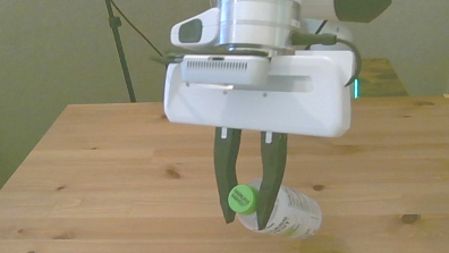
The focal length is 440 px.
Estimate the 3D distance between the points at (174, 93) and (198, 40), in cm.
6.9
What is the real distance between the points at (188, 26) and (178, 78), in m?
0.057
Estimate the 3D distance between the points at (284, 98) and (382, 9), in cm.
16.9
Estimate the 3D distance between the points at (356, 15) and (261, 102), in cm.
15.2
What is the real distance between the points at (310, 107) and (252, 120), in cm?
6.1
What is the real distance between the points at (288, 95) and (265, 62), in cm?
3.9
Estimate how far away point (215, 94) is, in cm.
45.1
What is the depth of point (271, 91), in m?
0.424
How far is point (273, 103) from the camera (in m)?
0.423
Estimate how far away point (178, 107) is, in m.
0.471
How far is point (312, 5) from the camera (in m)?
0.487
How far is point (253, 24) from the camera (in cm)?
40.5
